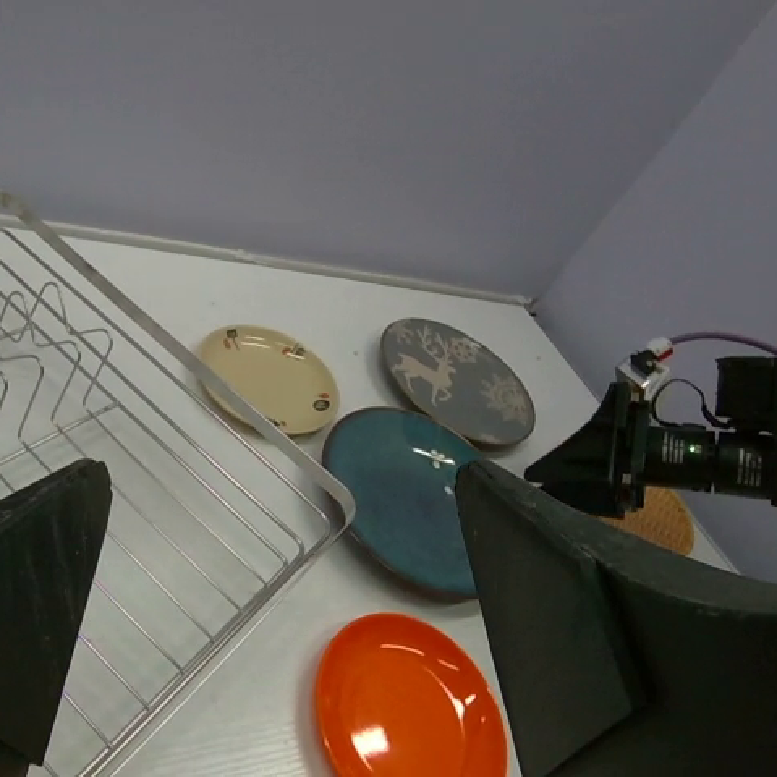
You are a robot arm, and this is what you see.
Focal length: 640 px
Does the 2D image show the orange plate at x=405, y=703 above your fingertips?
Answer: No.
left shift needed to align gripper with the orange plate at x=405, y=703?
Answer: no
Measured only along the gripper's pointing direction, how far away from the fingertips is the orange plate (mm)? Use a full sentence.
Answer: In the pointing direction, the distance still to close between the jaws and the orange plate is 34 millimeters.
